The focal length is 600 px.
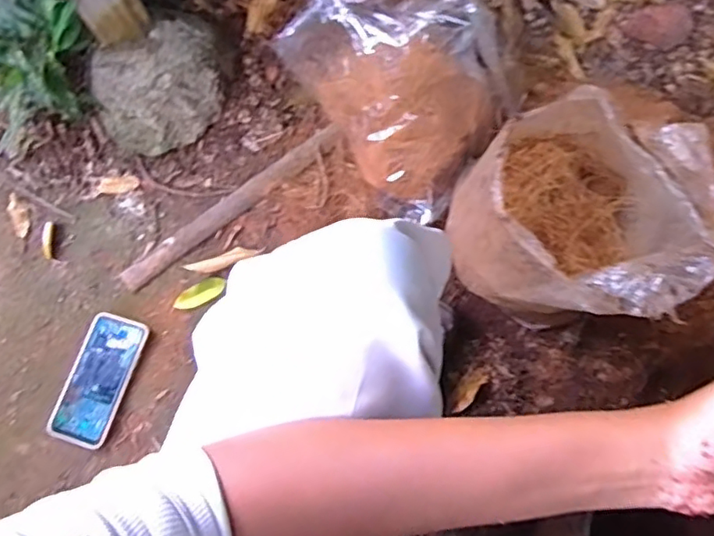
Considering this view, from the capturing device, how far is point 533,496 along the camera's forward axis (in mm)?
317

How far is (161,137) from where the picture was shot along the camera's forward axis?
0.890m

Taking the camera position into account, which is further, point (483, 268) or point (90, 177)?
point (90, 177)

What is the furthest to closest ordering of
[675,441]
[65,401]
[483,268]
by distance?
[65,401], [483,268], [675,441]

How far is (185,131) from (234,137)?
73 mm

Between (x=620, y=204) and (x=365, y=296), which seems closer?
(x=365, y=296)

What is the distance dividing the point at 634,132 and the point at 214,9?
0.657 metres

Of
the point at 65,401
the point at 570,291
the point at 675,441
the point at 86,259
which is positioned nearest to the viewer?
the point at 675,441

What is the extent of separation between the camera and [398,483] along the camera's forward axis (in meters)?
0.322

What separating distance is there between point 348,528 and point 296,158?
0.677m

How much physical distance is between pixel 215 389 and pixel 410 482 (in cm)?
13.0

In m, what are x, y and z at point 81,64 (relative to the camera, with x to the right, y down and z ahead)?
(-0.399, -0.295, 0.867)

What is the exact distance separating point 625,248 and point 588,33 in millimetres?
463

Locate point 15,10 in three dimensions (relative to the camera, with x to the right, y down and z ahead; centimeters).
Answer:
(-50.3, -37.8, 88.0)

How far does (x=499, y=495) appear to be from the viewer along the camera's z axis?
1.043 ft

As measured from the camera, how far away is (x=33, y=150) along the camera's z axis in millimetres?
919

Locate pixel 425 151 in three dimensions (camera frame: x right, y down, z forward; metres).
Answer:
(0.094, -0.158, 0.812)

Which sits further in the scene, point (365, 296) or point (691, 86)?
point (691, 86)

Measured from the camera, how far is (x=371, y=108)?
0.781 meters

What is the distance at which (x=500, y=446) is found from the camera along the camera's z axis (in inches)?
12.67

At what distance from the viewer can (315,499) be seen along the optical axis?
1.052 feet

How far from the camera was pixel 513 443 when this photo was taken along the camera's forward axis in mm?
321

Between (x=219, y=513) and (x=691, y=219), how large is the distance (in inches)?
19.91
